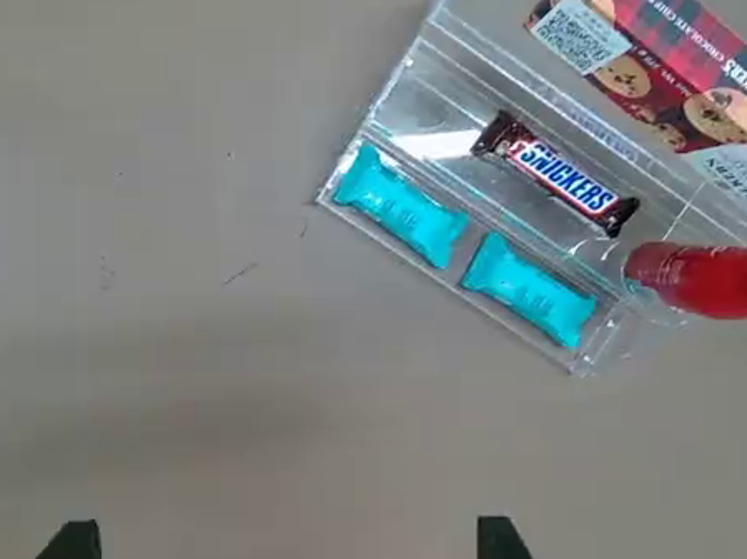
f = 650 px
Could you work out how far sideways the hand has to go to line up with the cookie box at pixel 702,69 in millimeters? Format: JSON Use signs: + is left. -> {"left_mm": -227}
What advance is still needed to bring the fingertips level with the cookie box at pixel 702,69 in millimeters? Format: JSON -> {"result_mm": 241}
